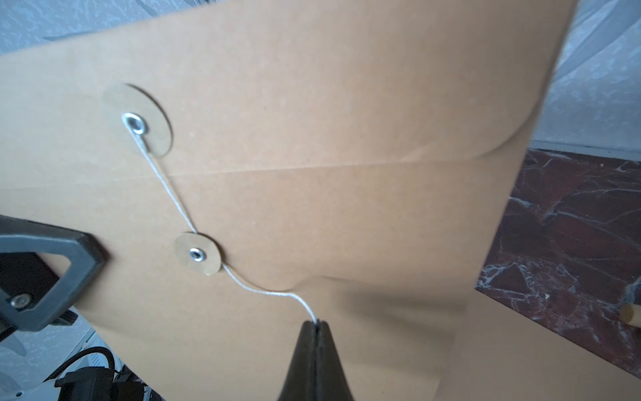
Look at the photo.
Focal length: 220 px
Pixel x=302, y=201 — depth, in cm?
8.1 centimeters
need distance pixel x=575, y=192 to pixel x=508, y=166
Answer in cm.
45.2 centimeters
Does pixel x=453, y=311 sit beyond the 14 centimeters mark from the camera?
no
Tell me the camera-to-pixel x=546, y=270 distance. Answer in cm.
31.4 centimeters
